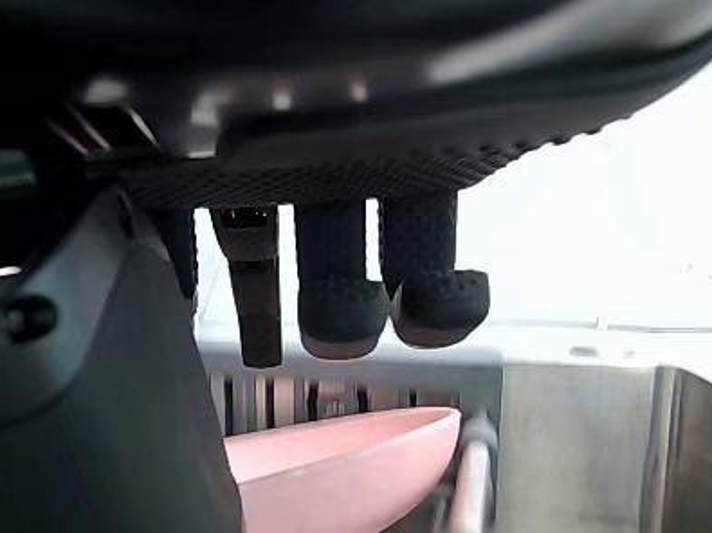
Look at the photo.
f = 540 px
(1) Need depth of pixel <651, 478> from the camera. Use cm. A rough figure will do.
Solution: 23 cm
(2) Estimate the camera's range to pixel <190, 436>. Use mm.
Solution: 62 mm
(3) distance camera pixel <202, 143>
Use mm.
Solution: 59 mm
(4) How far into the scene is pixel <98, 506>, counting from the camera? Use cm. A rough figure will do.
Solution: 5 cm
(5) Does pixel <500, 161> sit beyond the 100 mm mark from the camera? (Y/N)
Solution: N
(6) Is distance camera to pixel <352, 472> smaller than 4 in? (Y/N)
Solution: N
